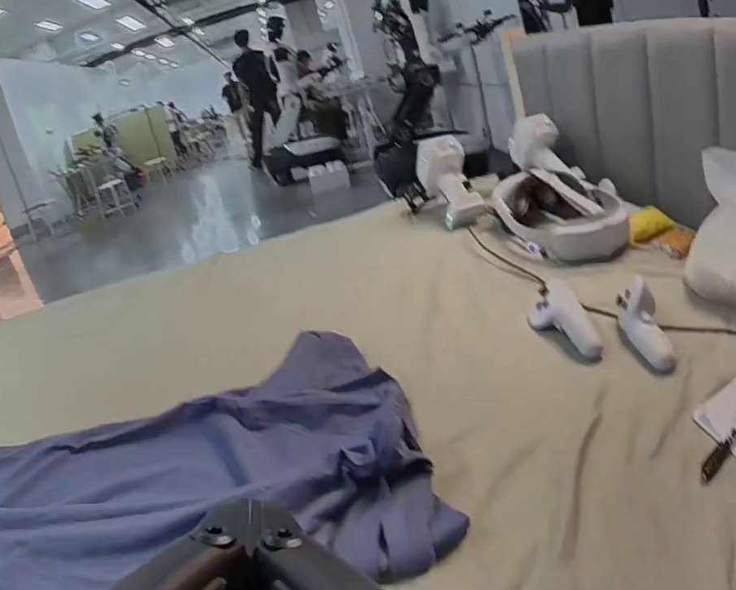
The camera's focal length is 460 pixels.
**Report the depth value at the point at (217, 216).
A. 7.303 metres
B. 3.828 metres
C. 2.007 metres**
B

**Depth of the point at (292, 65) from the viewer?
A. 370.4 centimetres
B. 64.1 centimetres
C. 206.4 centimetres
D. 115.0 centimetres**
A

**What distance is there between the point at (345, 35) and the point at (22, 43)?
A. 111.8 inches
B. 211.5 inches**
B

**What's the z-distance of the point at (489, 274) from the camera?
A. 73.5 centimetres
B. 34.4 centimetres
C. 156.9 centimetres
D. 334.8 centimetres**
A

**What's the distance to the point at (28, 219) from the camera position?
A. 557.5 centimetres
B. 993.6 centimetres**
A

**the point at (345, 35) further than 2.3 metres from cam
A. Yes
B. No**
A

